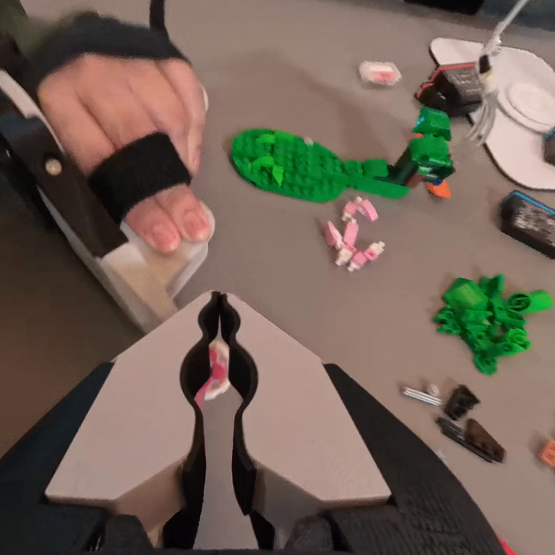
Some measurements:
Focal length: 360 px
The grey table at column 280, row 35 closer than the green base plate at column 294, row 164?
no
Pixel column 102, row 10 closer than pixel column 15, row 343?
no
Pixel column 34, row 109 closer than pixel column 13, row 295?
yes
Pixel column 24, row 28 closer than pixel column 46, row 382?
no
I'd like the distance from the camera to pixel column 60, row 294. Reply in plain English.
I'd say 0.19 m.
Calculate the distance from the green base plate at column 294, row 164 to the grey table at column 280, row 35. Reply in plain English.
About 0.19 m.
